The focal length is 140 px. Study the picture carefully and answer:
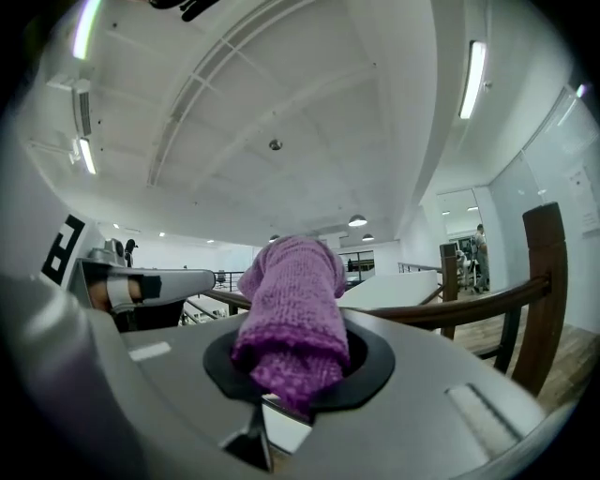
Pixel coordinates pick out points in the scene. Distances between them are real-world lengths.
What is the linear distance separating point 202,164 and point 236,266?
6.631m

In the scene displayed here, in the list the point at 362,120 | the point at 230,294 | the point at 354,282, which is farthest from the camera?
the point at 354,282

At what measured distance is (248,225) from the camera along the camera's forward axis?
5.670 metres

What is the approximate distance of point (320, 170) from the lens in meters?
3.473

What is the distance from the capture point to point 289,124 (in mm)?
2189

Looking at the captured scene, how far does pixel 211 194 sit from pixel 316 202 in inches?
144.45

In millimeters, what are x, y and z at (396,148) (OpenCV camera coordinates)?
(1634, -1578, 2047)

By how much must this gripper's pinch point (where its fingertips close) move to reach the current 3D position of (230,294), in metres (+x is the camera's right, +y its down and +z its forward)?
(-0.493, 0.338, 0.726)

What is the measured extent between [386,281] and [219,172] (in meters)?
4.312

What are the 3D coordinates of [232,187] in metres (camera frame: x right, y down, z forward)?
(-2.244, -1.499, 3.907)

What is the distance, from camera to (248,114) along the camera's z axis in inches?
71.35

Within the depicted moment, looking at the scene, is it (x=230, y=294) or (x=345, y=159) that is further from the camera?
(x=345, y=159)

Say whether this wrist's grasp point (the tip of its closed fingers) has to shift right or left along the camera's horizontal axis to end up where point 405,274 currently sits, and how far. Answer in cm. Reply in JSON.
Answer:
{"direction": "right", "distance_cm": 126.3}

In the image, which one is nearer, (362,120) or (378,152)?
(362,120)

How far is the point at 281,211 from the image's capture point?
5709mm

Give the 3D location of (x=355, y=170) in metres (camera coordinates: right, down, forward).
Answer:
(1.332, -1.745, 3.428)

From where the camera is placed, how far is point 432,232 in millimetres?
2078

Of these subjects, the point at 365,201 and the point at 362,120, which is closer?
the point at 362,120

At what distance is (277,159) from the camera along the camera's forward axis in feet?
10.138

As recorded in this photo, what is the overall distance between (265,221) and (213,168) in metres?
3.765

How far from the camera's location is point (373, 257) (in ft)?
23.450

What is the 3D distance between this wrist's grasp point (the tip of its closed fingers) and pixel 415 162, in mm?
2095

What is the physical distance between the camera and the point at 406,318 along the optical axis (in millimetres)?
370

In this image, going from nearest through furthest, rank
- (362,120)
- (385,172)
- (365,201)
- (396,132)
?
(396,132) < (362,120) < (385,172) < (365,201)

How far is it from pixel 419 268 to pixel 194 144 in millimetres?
5354

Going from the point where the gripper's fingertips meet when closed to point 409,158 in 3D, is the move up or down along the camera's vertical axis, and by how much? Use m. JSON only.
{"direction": "up", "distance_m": 1.131}

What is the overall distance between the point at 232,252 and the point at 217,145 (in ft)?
22.607
